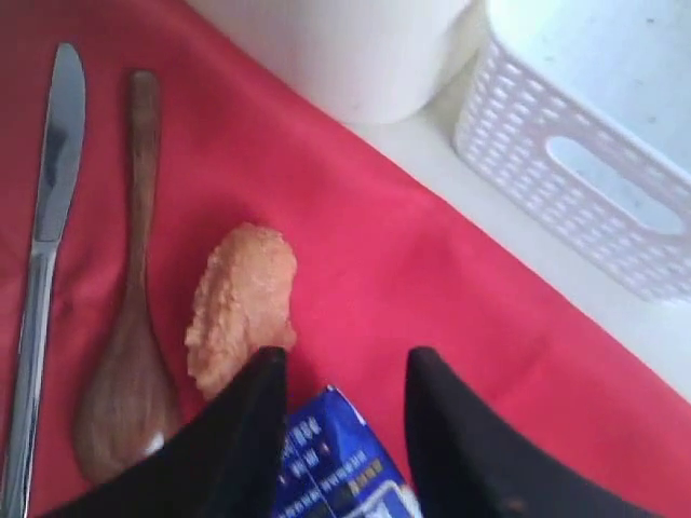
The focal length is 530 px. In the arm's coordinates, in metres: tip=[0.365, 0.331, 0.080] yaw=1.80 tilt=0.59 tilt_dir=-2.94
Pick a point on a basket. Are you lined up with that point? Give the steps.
Basket: pixel (540, 120)
Going straight down, the gripper lands at: (332, 371)
Gap right in the picture ≈ 0.072 m
Gap up in the picture ≈ 0.090 m
Picture right, in the arm's axes = (cos(yaw), sin(yaw)) = (cos(1.80), sin(1.80)) = (-0.227, 0.974)
Picture up, in the arm's axes = (-sin(yaw), cos(yaw)) = (-0.974, -0.227)
Move = gap right · picture right + gap up · picture up = 0.072 · (-0.227, 0.974) + 0.090 · (-0.974, -0.227) = (-0.104, 0.050) m
Target = tip + move = (0.365, 0.331) + (-0.104, 0.050) = (0.261, 0.381) m
Length of the move = √((-0.104)² + 0.050²) = 0.115 m
Lined up (within 0.02 m)? 0.115 ≥ 0.02, so no
